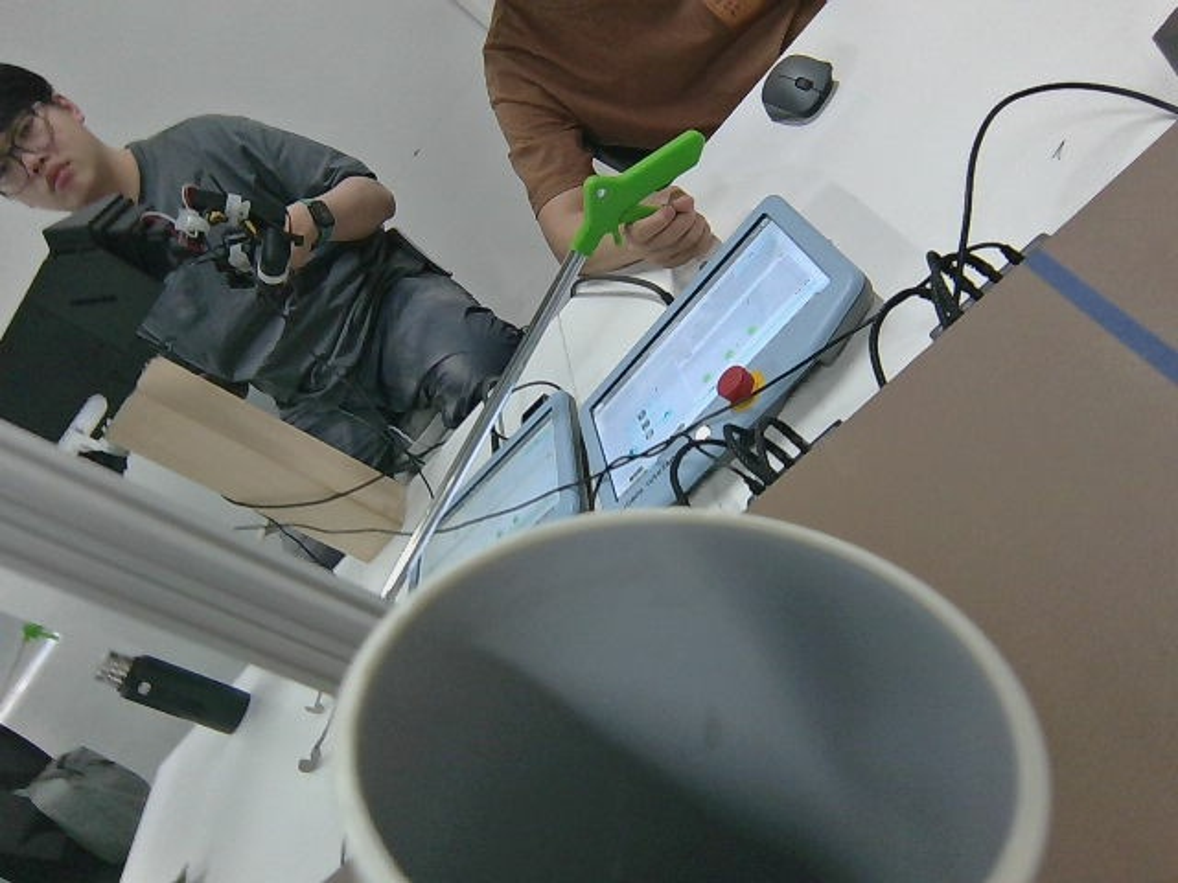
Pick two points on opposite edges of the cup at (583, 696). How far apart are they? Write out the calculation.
Physical size ≈ 9.7 cm
Endpoints: (341, 696), (1024, 696)
Size in pixels = 1024 - 341 = 683 px
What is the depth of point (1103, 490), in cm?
33.4
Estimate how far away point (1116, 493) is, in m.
0.329
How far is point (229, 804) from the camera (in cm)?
121.3
